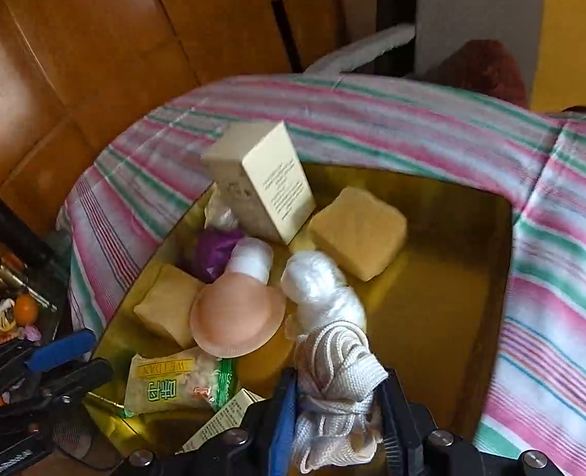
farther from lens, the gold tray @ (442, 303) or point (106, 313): point (106, 313)
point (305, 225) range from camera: 0.299 m
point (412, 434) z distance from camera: 0.068 m
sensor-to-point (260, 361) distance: 0.229 m
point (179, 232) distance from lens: 0.298 m
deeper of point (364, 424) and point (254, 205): point (254, 205)
